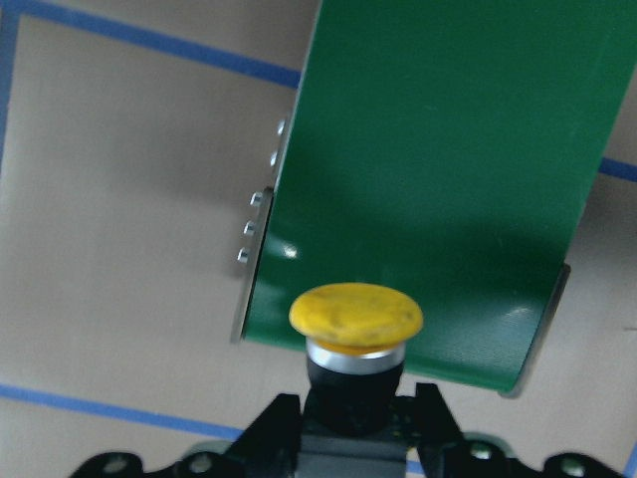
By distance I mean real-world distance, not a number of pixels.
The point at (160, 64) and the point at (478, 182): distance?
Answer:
Around 191 mm.
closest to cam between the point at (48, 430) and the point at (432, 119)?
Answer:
The point at (432, 119).
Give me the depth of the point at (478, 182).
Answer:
Around 221 mm.
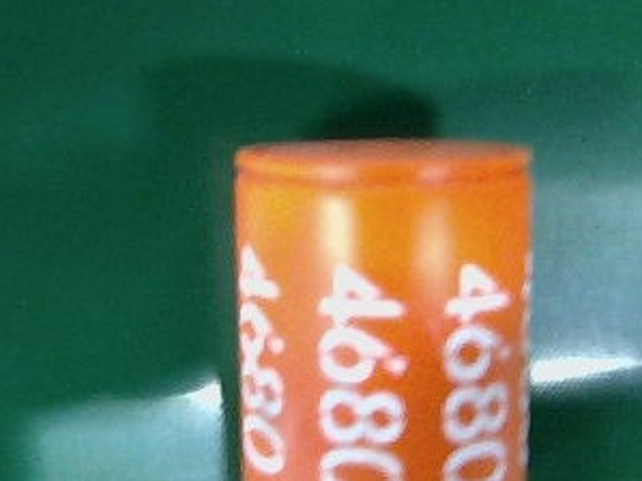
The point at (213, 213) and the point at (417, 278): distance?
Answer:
Around 46 mm.
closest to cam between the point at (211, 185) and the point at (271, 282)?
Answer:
The point at (271, 282).
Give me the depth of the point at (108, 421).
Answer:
Around 177 mm.
